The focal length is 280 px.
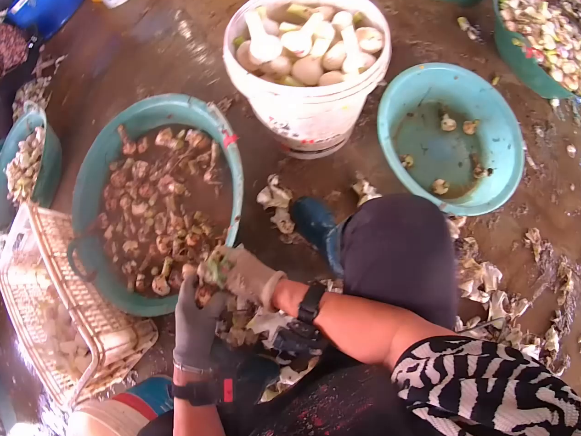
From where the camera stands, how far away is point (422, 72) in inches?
24.86

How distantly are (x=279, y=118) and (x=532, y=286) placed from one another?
2.804ft

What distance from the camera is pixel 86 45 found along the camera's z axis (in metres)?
0.964

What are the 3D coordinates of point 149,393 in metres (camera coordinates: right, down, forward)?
(-0.463, 0.563, 0.701)

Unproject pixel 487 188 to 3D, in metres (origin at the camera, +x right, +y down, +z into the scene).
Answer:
(0.512, -0.074, 0.609)

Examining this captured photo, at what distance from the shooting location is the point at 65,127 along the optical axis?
0.876 m

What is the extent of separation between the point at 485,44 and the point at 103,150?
1343 mm

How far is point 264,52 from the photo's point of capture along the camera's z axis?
1.387 ft

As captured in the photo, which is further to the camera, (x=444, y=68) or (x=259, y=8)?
(x=444, y=68)

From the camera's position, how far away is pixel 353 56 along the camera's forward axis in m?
0.422

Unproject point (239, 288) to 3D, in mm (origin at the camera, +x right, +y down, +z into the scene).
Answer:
(-72, 98, 387)

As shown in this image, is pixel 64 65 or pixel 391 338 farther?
pixel 64 65

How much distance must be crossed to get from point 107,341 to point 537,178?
1.300 metres

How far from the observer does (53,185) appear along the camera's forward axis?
837 mm

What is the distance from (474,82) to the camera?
0.592m

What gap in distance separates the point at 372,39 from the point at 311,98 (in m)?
0.168

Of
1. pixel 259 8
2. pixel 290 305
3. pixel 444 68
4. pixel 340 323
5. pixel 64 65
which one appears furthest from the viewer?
pixel 64 65

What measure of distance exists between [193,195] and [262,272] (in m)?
0.360

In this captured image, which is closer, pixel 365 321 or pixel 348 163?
pixel 365 321

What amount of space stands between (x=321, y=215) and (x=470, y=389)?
552mm

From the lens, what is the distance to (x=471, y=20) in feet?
2.397

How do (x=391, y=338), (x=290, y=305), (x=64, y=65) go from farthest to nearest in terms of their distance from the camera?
(x=64, y=65) > (x=290, y=305) > (x=391, y=338)

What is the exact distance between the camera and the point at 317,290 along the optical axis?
37.4 cm
